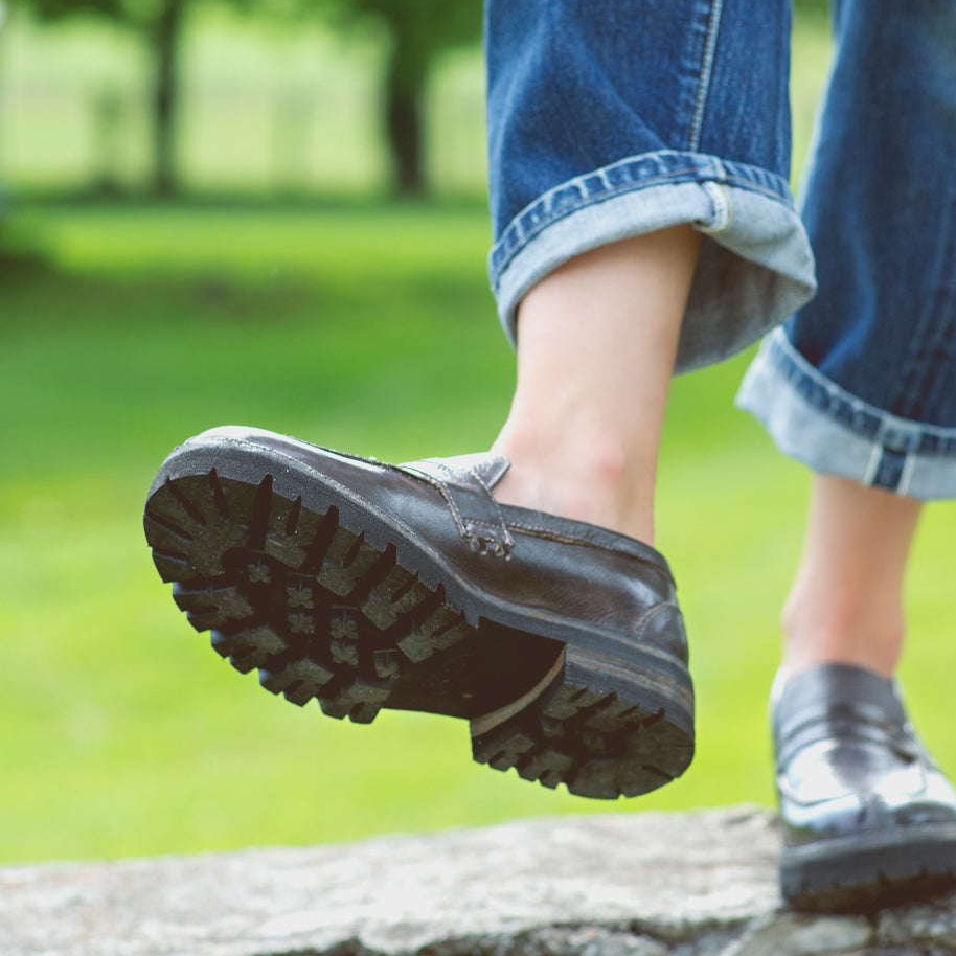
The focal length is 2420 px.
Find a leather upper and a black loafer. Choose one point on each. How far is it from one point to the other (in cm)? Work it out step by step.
Leather upper: at (483, 535), depth ≈ 105.7 cm
Black loafer: at (430, 606), depth ≈ 103.4 cm
Gap in the image plane ≈ 3.7 cm
Depth gap = 105.7 − 103.4 = 2.3 cm
Straight-line distance = √(gap in the image plane² + depth gap²) = √(3.7² + 2.3²) = 4.4 cm
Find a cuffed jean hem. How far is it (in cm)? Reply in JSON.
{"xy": [667, 199], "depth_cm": 105.8}
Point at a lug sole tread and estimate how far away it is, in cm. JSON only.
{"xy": [392, 638], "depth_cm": 104.2}
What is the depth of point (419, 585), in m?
1.028
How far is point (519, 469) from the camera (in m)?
1.087
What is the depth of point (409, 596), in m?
1.028
